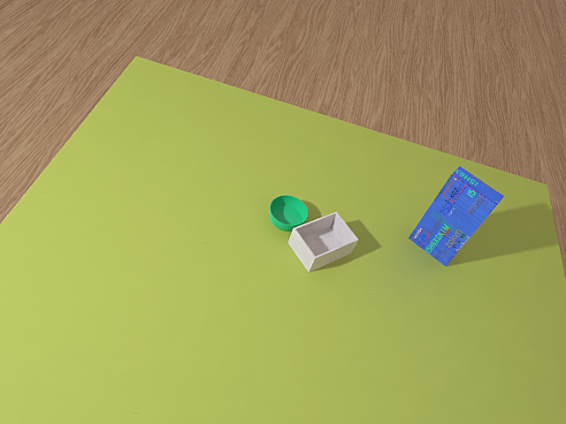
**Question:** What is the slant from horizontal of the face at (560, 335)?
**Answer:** 0 degrees

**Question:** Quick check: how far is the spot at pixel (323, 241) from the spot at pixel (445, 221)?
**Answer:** 237 millimetres

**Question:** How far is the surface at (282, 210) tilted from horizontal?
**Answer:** 0 degrees

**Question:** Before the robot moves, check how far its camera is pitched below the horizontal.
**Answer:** 49 degrees

